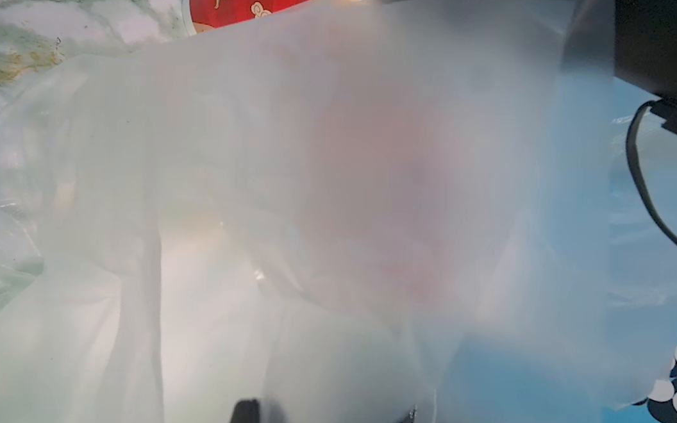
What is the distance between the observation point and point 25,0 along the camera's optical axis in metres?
0.210

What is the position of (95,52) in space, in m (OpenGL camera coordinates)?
(-0.156, 0.097, -0.246)

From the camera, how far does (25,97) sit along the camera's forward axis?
213 mm

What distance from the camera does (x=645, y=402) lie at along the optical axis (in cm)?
70.8

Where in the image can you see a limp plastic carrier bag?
(279, 220)

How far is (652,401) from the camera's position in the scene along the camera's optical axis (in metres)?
0.704

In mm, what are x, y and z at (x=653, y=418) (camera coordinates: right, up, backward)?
(410, -259, -706)

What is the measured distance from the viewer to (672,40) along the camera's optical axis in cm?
15.8

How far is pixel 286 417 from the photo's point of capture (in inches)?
5.10

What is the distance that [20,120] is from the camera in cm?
21.0

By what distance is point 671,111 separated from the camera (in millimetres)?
168
